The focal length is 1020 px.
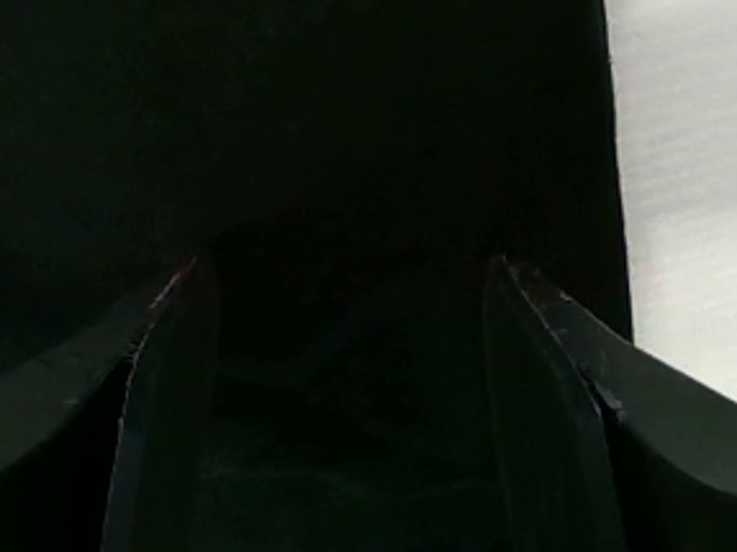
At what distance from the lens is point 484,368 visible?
6.65 inches

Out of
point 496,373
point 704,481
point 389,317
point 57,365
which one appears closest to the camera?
point 704,481

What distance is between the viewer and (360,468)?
0.576ft

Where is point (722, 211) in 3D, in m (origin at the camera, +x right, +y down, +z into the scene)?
(0.055, -0.010, 0.159)

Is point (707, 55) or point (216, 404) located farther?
point (216, 404)

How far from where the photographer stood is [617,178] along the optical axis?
0.154m

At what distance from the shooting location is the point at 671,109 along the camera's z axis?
0.152 metres

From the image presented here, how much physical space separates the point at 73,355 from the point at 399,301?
69mm

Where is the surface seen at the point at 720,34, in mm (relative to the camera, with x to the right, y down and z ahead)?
(52, -36, 147)

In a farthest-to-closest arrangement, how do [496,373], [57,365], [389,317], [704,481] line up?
[389,317] > [496,373] > [57,365] > [704,481]

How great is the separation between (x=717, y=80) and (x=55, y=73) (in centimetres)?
9.9

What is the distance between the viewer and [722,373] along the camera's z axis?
17.2 centimetres

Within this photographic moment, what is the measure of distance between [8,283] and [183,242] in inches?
1.13

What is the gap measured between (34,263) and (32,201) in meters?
0.010

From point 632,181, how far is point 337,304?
0.164 ft

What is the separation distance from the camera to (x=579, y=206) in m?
0.157

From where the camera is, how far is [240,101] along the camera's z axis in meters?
0.148

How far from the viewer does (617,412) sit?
8.8 centimetres

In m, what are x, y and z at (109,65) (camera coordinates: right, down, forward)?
(-0.038, -0.031, 0.146)

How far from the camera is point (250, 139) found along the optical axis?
5.92 inches

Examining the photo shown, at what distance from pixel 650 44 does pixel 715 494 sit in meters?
0.099

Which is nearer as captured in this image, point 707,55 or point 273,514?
point 707,55

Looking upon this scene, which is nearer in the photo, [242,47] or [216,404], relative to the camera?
[242,47]
